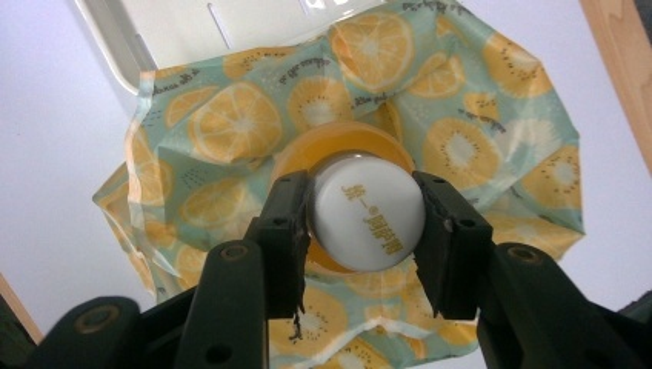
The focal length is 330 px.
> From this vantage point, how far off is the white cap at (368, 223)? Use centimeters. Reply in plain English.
I'd say 9.3 cm.
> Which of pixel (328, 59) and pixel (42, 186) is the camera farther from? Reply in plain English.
That would be pixel (42, 186).
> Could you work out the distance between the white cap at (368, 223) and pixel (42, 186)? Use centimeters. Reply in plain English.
Around 25.5 cm.
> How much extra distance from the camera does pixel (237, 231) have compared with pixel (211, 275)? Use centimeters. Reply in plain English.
I'd say 18.0 cm.
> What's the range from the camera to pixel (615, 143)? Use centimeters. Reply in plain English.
It's 29.4 cm away.
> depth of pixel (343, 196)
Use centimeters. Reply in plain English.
The camera is 9.2 cm from pixel (343, 196).
